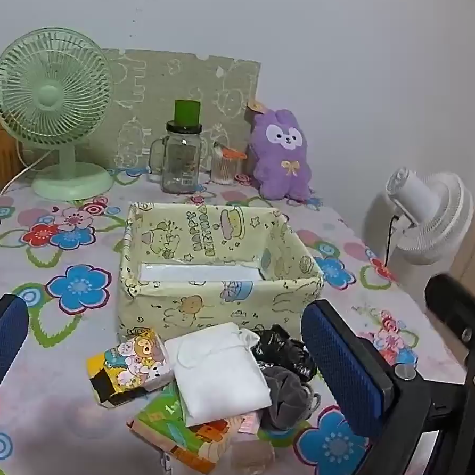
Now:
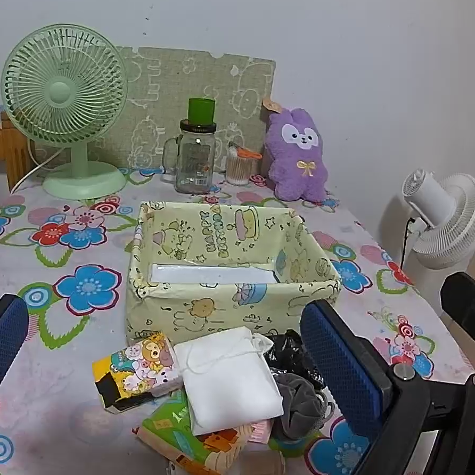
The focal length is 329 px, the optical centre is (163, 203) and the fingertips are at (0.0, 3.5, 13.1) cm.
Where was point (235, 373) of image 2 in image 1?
[224, 367]
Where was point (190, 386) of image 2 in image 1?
[181, 380]
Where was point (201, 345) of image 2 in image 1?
[190, 341]
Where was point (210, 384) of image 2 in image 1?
[200, 378]
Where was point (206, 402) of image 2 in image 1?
[197, 395]
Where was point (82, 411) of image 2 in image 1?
[77, 406]
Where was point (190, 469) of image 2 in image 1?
[184, 459]
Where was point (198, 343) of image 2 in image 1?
[188, 339]
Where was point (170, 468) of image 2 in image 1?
[164, 459]
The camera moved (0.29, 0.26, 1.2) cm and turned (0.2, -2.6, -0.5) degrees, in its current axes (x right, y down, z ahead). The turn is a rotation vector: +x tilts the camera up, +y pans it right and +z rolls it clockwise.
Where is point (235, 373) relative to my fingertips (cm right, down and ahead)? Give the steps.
Same point in image 1: (224, 367)
Lens distortion: too large to triangulate
Depth ≈ 22.5 cm
Right of the camera ≈ 5.5 cm
Down from the camera ≈ 13.1 cm
Offset = (right, down, depth) - fingertips = (5.5, 13.1, 22.5) - (0.0, 3.5, 13.1) = (5.5, 9.6, 9.4) cm
Between the fingers? no
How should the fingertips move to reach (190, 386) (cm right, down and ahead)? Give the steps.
Same point in image 1: (181, 380)
Lens distortion: too large to triangulate
Depth ≈ 21.9 cm
Right of the camera ≈ 2.0 cm
Down from the camera ≈ 13.7 cm
Offset = (right, down, depth) - fingertips = (2.0, 13.7, 21.9) - (0.0, 3.5, 13.1) = (2.0, 10.2, 8.8) cm
Between the fingers? no
